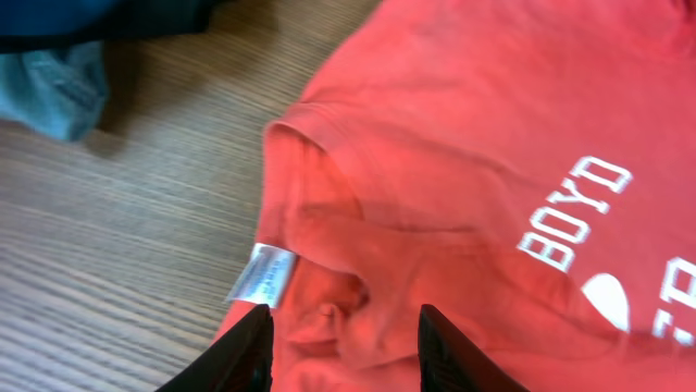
- Can you see if the blue cloth at [54, 87] is left of the fingertips?
A: Yes B: No
- A: Yes
- Tell me the sideways offset of the red cloth at [489, 107] relative to the end effector.
A: 9.1 centimeters to the left B: 9.1 centimeters to the right
- B: 9.1 centimeters to the right
- What lateral offset separates the white tag at [259, 286] from the gripper's fingertips?
A: 4.8 centimeters to the left B: 4.8 centimeters to the right
- A: 4.8 centimeters to the left
